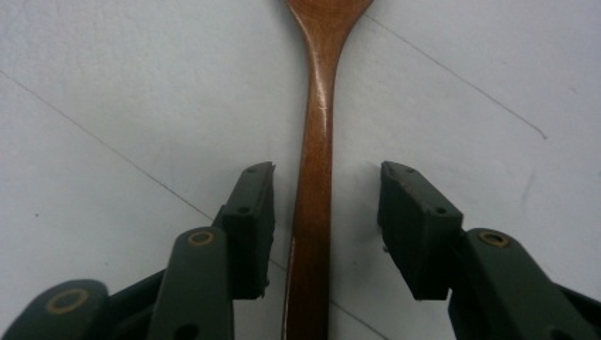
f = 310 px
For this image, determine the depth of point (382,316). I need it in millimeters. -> About 117 mm.
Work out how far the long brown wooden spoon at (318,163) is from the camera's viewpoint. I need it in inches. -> About 4.3 in.
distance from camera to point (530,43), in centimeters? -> About 11.7 cm.
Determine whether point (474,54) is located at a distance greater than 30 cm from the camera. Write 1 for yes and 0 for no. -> 0
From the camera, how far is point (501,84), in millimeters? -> About 117 mm.
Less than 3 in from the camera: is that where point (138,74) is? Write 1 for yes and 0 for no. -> 0
